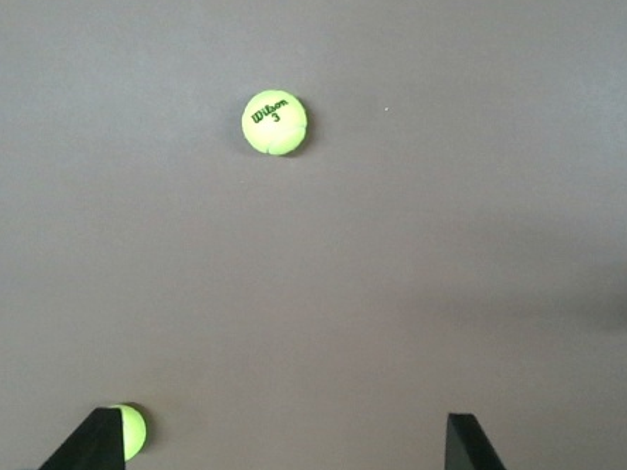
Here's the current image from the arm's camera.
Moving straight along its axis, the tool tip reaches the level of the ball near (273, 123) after 0.414 metres.
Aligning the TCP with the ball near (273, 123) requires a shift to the left.
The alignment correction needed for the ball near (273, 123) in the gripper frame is 0.038 metres left and 0.143 metres up.
